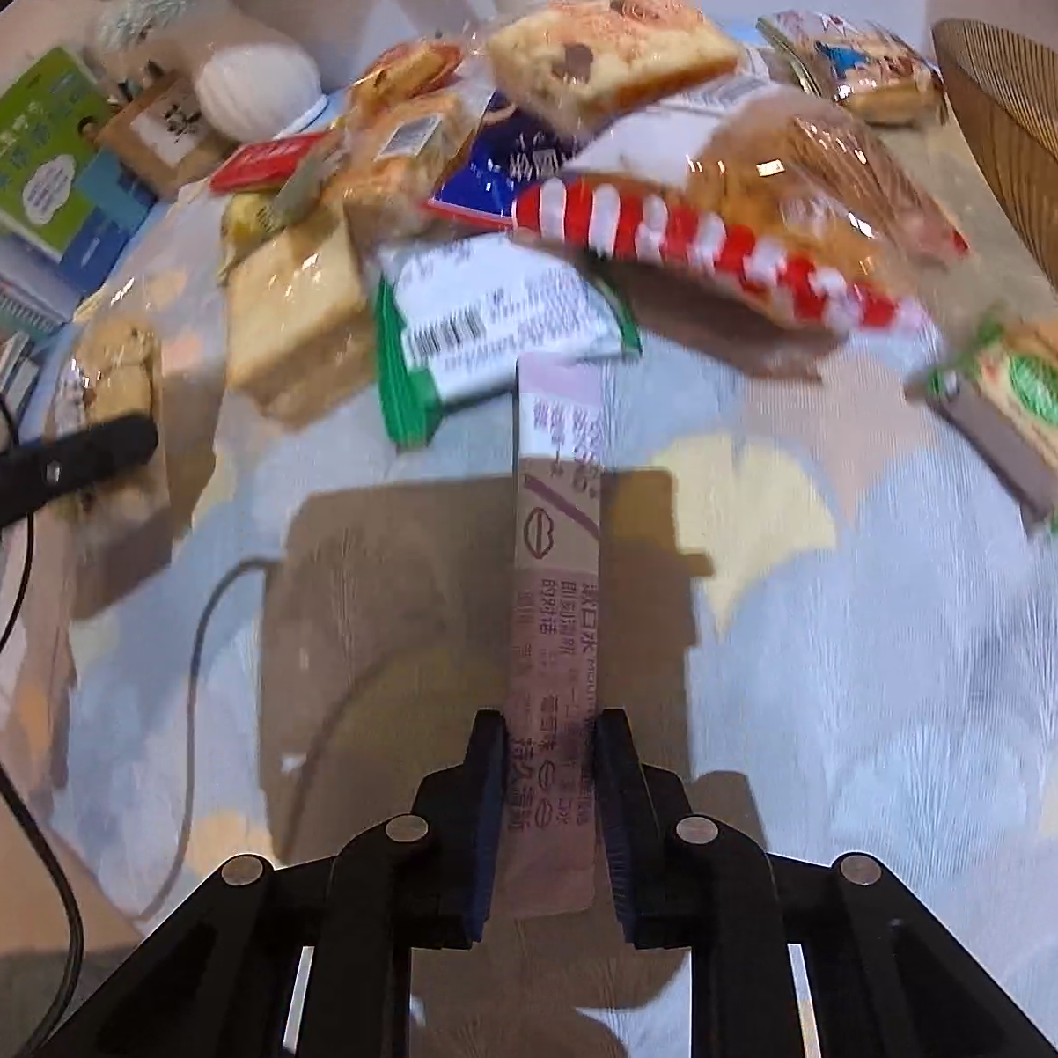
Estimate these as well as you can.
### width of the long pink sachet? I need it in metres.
0.020 m

